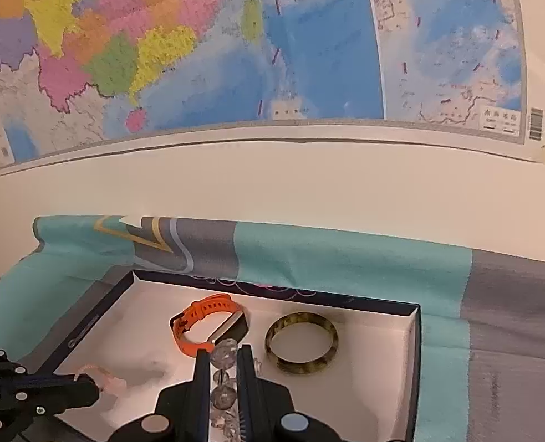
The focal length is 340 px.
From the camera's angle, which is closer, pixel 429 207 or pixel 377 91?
pixel 377 91

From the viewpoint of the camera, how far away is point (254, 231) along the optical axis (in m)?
0.373

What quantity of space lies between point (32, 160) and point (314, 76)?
0.501 m

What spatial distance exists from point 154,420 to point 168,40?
1.154 feet

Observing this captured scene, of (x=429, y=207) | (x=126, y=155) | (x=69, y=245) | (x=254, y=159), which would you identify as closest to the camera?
(x=429, y=207)

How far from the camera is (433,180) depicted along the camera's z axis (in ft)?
0.951

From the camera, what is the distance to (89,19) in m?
0.321

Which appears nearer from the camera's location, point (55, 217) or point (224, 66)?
point (224, 66)

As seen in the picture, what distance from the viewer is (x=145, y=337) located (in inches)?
11.59

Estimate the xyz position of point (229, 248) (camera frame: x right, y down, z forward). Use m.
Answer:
(-0.049, 0.031, 0.386)

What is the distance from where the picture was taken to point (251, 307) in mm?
311

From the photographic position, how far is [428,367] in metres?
0.232

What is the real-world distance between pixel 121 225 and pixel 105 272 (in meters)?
0.074

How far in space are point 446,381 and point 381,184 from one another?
18.4 cm

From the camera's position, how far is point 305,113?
1.009 feet

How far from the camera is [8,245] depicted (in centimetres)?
70.5

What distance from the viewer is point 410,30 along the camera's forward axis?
9.30 inches

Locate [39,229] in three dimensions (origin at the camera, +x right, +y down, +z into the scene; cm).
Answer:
(-42.9, 0.1, 52.6)

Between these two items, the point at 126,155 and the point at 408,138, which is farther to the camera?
the point at 126,155

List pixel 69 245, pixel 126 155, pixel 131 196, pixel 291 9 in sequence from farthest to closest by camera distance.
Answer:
pixel 69 245 > pixel 131 196 > pixel 126 155 > pixel 291 9

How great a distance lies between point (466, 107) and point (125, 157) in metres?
0.394

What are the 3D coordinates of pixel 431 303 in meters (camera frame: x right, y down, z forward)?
(0.162, 0.076, 0.307)

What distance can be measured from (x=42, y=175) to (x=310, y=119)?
1.562 feet
